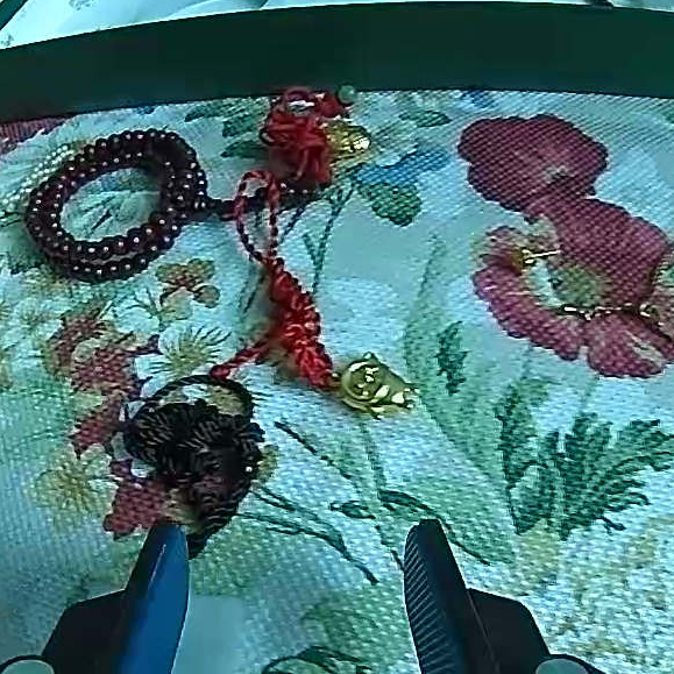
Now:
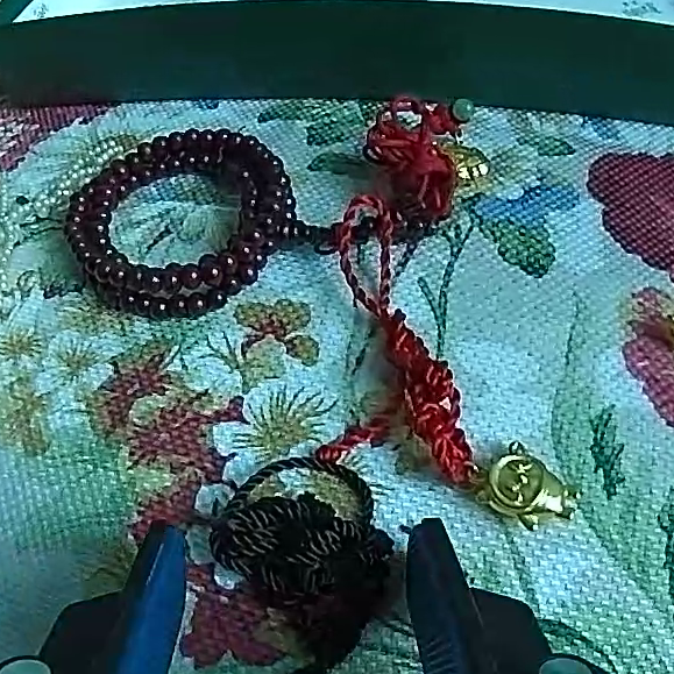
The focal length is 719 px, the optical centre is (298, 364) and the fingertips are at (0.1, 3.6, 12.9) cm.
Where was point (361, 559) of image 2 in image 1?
[238, 446]
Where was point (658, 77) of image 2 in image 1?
[523, 49]
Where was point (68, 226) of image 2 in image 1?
[28, 216]
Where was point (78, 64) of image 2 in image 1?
[38, 85]
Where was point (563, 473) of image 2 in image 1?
[411, 376]
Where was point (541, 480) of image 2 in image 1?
[384, 379]
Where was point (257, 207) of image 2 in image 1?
[173, 189]
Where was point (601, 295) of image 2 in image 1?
[458, 235]
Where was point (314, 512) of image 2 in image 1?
[203, 412]
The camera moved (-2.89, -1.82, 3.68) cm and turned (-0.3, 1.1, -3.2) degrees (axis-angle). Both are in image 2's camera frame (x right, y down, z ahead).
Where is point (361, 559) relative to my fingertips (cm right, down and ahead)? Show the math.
Match in image 1: (238, 446)
Lens distortion: small
Without the rotation = (238, 446) rotated by (0.3, -1.1, 3.2) degrees = (220, 438)
Disparity in x = 220 - 361 = -141 px
Pixels from centre = 220 - 298 = -78 px
Depth = (focal length * move right - pixels from centre * move ahead) / disparity = (719 * (-2.89) - (-78) * 3.68) / (-141) = (-2077.91 - (-287.04)) / (-141) = -1790.87 / (-141) = 12.7 cm
Right of the camera ≈ 1.2 cm
Down from the camera ≈ 3.6 cm
Offset = (right, down, depth) - fingertips = (1.2, 3.6, 12.7) - (0.1, 3.6, 12.9) = (1.1, 0.0, -0.2) cm
Between the fingers? yes
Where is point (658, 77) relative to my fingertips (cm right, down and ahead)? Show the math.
Match in image 1: (523, 49)
Lens distortion: too large to triangulate
Depth by eye ≈ 17.8 cm
Right of the camera ≈ 10.5 cm
Down from the camera ≈ -8.3 cm
Offset = (right, down, depth) - fingertips = (10.5, -8.3, 17.8) - (0.1, 3.6, 12.9) = (10.4, -11.9, 4.9) cm
Between the fingers? no
